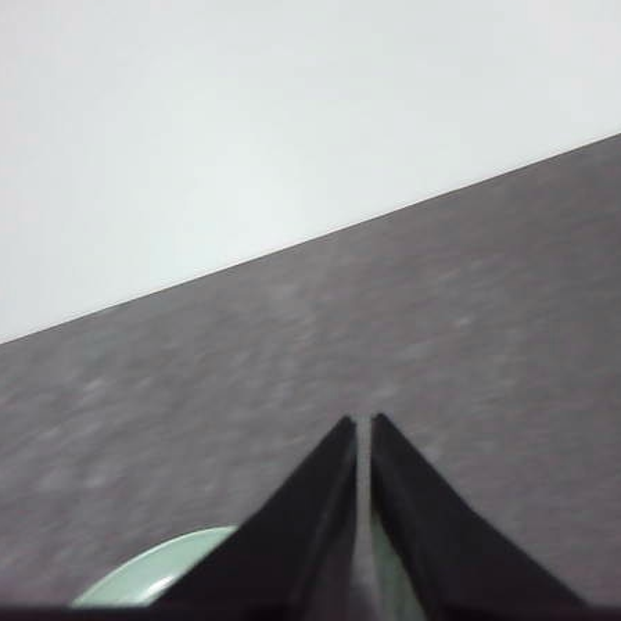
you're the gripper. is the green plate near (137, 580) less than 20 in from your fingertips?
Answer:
Yes
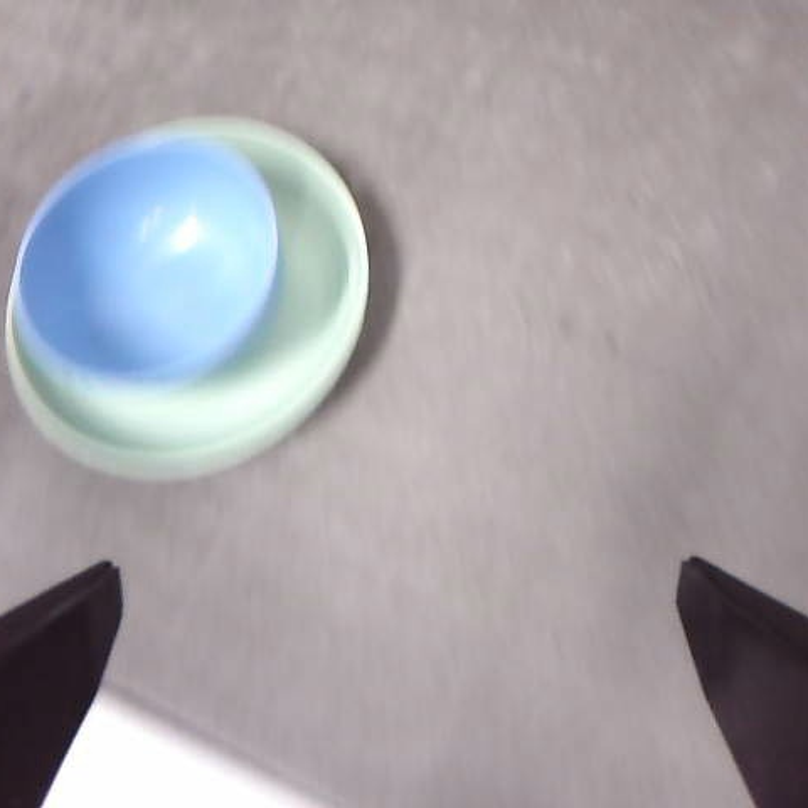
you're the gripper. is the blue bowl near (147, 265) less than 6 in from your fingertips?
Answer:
No
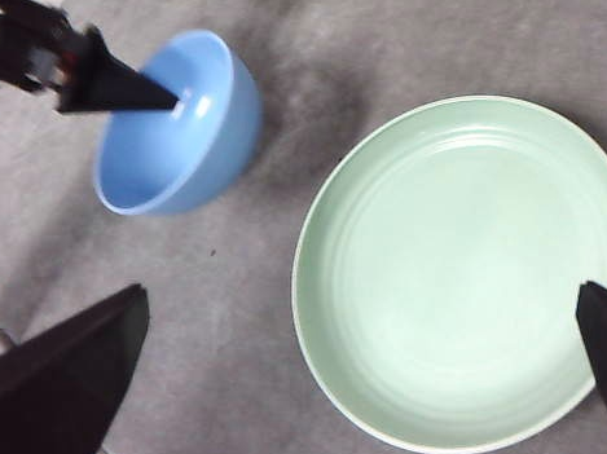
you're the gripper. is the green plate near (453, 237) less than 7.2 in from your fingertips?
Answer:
No
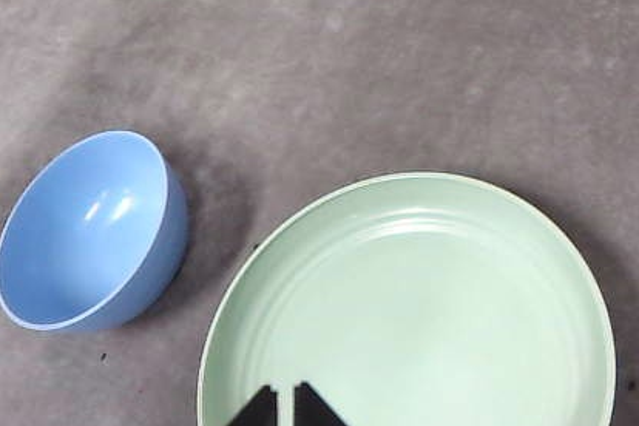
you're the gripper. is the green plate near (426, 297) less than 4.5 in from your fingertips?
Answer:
No
